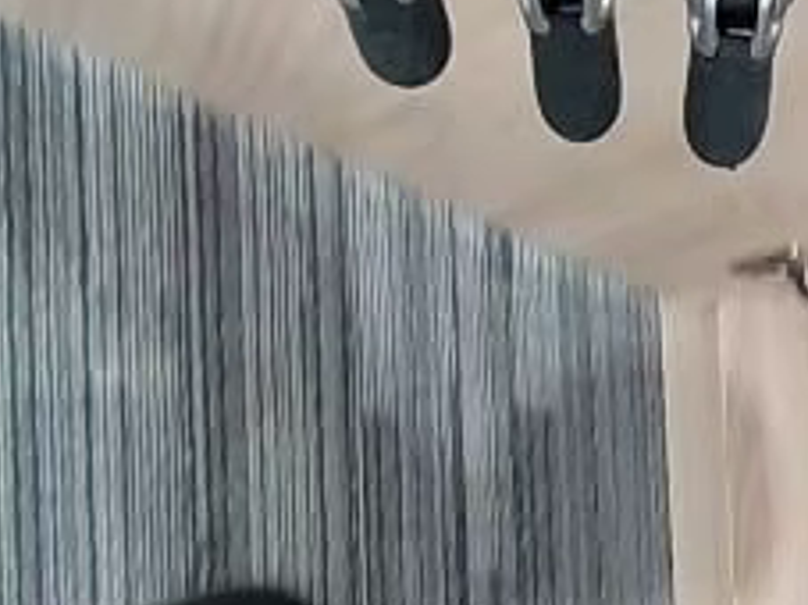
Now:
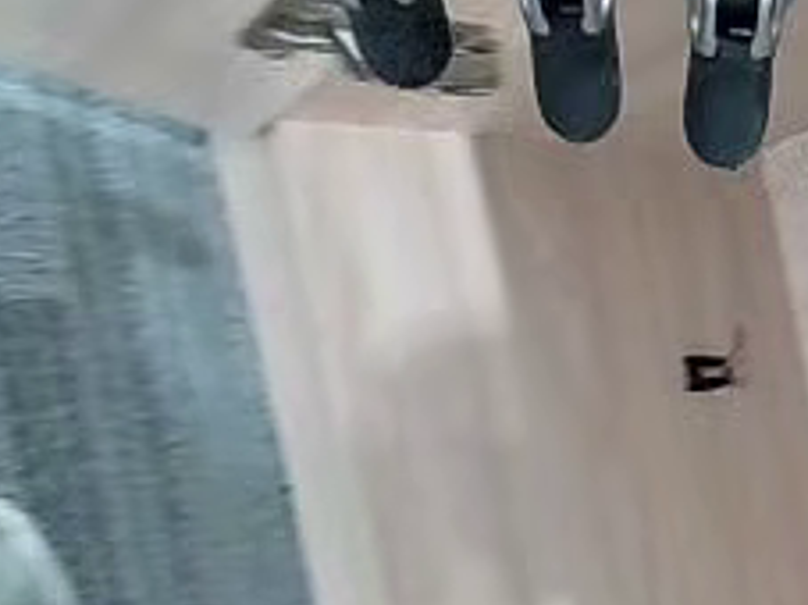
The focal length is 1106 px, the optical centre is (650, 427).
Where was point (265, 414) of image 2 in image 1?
[664, 500]
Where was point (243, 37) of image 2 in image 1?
[722, 258]
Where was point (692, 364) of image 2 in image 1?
out of view
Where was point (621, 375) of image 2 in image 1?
out of view
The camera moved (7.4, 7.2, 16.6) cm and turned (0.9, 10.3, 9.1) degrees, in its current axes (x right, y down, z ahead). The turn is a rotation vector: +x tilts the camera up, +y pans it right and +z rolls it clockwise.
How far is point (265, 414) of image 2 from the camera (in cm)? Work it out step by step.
Same point in image 1: (664, 500)
Lens distortion: small
With the camera's turn undone = (664, 500) rotated by (-0.9, -10.3, -9.1) degrees = (477, 531)
Disparity in x = 477 - 265 = 212 px
Pixels from centre = 477 - 650 = -173 px
Depth = (focal length × move right - pixels from centre × move ahead) / disparity = (1106 × 7.4 - (-173) × 16.6) / 212 = (8184.4 - (-2871.8)) / 212 = 11056.2 / 212 = 52.2 cm
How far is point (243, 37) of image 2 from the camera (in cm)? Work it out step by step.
Same point in image 1: (722, 258)
Lens distortion: small
With the camera's turn undone = (722, 258) rotated by (-0.9, -10.3, -9.1) degrees = (497, 281)
Disparity in x = 497 - 243 = 254 px
Pixels from centre = 497 - 650 = -153 px
Depth = (focal length × move right - pixels from centre × move ahead) / disparity = (1106 × 7.4 - (-153) × 16.6) / 254 = (8184.4 - (-2539.8)) / 254 = 10724.2 / 254 = 42.2 cm
